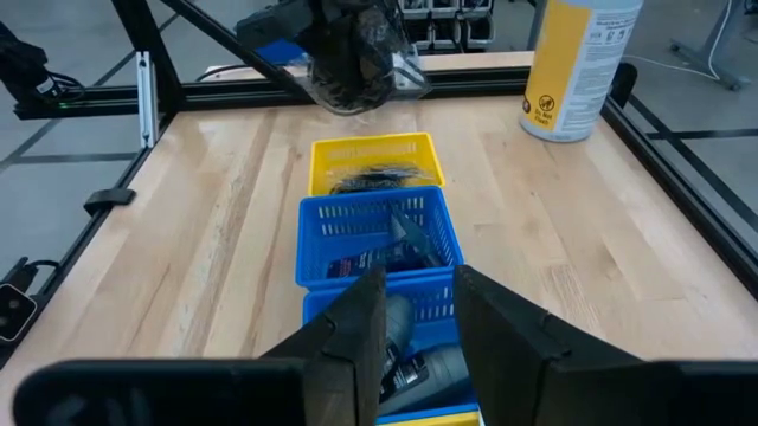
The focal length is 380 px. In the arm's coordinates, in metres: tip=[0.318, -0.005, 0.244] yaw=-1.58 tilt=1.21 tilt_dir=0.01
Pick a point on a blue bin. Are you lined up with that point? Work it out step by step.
Blue bin: pixel (344, 226)
Where the gripper would land, going straight down: below the picture
Offset right in the picture ≈ -0.065 m
Offset up in the picture ≈ 0.250 m
Picture right, in the arm's axes = (cos(yaw), sin(yaw)) = (cos(-1.58), sin(-1.58)) = (-0.009, -1.000)
Picture up, in the arm's axes = (-sin(yaw), cos(yaw)) = (1.000, -0.009)
Move = offset right * picture right + offset up * picture up = -0.065 * (-0.009, -1.000) + 0.250 * (1.000, -0.009) = (0.251, 0.063) m
New position = tip + move = (0.318, -0.005) + (0.251, 0.063) = (0.569, 0.058) m
Distance to move = sqrt(0.251^2 + 0.063^2) = 0.259 m
Lined up (within 0.02 m)? 0.259 >= 0.02, so no
